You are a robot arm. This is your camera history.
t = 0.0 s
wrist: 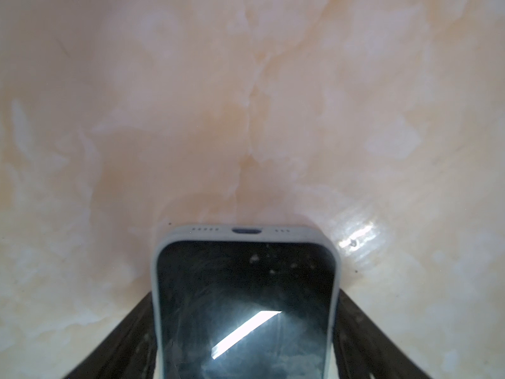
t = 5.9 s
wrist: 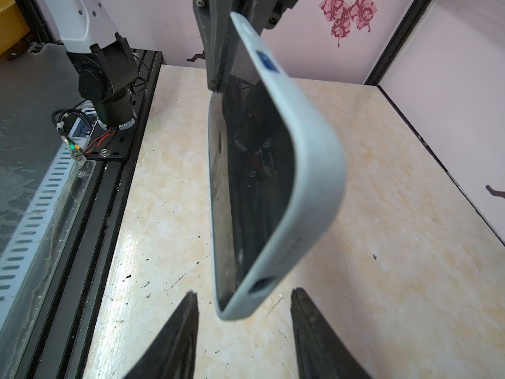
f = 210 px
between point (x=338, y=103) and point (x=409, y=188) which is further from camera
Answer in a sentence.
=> That would be point (x=338, y=103).
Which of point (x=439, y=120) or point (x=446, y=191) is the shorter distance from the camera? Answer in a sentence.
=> The nearer one is point (x=446, y=191).
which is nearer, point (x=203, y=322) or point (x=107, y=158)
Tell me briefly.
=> Point (x=203, y=322), I think.
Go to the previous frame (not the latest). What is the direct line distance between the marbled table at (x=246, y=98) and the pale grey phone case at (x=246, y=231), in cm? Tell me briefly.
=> Best guess: 4.8 cm.
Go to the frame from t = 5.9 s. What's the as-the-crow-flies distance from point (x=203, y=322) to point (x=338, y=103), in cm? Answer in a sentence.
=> That's roughly 61.6 cm.
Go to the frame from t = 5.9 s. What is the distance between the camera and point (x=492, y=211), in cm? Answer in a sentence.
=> It's about 48.6 cm away.
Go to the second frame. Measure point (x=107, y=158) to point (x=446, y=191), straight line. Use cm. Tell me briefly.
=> Around 70.9 cm.
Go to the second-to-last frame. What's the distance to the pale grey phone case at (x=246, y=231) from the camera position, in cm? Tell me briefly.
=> Close to 8.6 cm.
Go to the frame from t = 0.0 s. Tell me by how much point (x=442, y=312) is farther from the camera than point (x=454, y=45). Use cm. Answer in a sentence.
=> Point (x=442, y=312) is farther by 3.0 cm.
